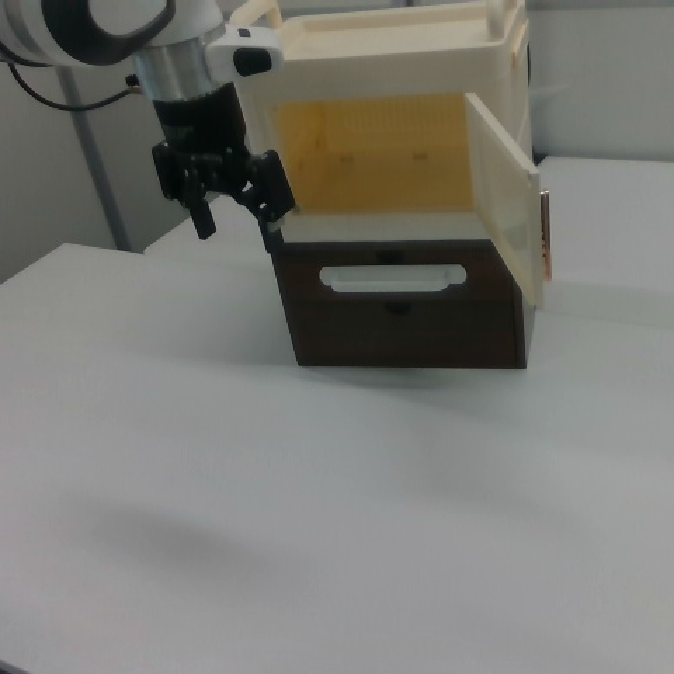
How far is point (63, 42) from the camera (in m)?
0.629
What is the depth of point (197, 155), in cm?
78.0
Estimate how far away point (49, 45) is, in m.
0.636
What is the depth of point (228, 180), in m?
0.807
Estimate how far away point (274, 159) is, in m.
0.793
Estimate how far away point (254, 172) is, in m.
0.786
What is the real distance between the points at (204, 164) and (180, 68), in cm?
11.2
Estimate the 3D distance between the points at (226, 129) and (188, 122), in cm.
3.5
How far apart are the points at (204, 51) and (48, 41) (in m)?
0.136
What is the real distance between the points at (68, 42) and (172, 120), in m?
0.142
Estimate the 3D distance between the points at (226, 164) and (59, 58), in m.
0.186
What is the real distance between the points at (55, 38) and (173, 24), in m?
0.110
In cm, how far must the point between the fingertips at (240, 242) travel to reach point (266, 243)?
4.9
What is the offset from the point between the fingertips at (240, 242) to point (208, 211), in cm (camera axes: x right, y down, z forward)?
-3.6, -3.4, 1.2
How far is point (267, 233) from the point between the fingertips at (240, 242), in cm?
5.5
